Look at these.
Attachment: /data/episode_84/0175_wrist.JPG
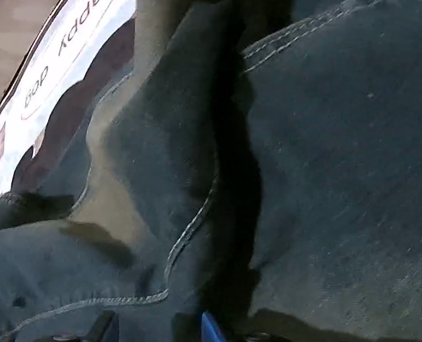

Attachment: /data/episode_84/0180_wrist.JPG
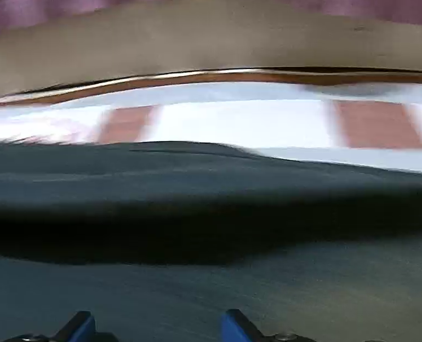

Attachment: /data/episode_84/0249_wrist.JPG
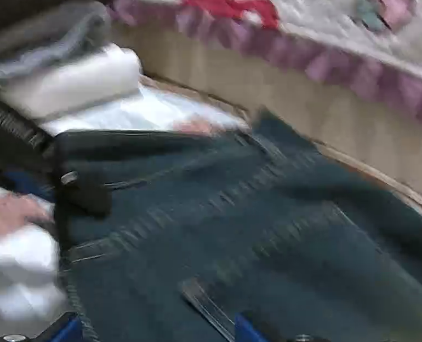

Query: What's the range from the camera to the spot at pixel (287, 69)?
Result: 0.533 meters
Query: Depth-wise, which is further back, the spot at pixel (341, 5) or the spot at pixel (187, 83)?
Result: the spot at pixel (187, 83)
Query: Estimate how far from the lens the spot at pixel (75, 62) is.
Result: 0.512 meters
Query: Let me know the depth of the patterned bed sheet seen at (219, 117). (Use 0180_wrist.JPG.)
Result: 0.302 meters
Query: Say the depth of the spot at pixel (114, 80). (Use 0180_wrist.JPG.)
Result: 0.363 meters
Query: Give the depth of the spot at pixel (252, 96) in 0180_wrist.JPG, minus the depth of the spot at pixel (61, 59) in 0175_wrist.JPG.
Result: -0.110 meters
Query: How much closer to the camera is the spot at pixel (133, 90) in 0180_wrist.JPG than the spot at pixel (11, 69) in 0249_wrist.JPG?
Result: 0.093 meters
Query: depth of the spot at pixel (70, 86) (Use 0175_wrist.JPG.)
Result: 0.388 meters
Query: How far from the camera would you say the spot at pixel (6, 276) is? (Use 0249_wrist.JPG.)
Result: 0.288 meters
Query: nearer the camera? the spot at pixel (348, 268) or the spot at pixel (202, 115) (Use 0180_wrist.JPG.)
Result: the spot at pixel (348, 268)
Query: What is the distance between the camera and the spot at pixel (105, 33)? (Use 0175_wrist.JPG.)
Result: 0.356 meters
